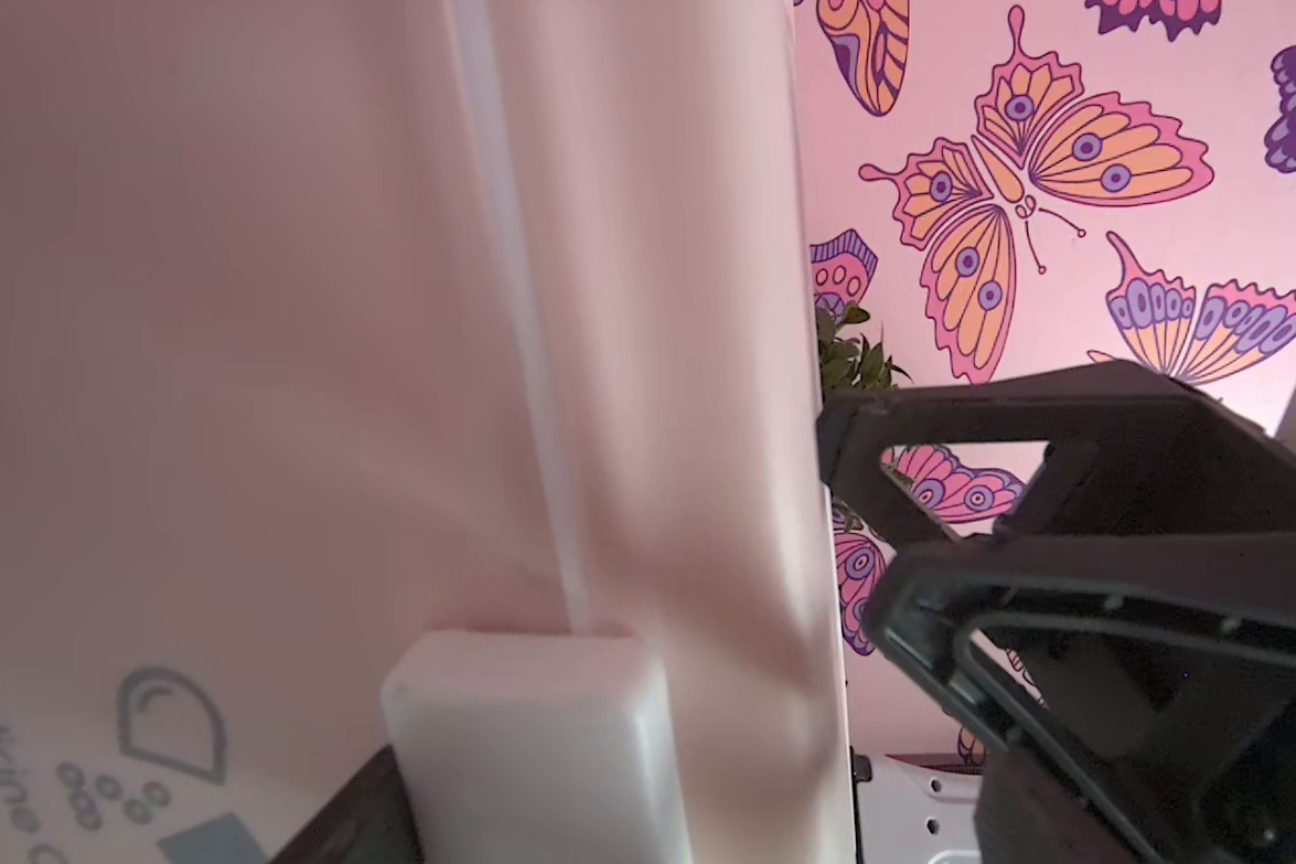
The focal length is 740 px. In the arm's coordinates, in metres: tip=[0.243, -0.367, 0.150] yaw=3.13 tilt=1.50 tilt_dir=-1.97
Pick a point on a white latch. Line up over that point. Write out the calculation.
White latch: at (547, 823)
Going straight down, the gripper lands at: (167, 817)
Error right in the picture: about -0.015 m (measured parallel to the ground, though from here the point appears right of the landing spot)
Error up in the picture: about -0.005 m
Picture right, in the arm's axes = (cos(yaw), sin(yaw)) = (cos(3.13), sin(3.13)) = (-1.000, 0.012)
Picture up, in the arm's axes = (-sin(yaw), cos(yaw)) = (-0.012, -1.000)
Move = error right * picture right + error up * picture up = -0.015 * (-1.000, 0.012) + (-0.005) * (-0.012, -1.000) = (0.015, 0.005) m
Goal = tip + move = (0.243, -0.367) + (0.015, 0.005) = (0.258, -0.362) m
Distance to move = sqrt(0.015^2 + 0.005^2) = 0.016 m
Lined up before the move (within 0.02 m)? 0.016 < 0.02, so yes
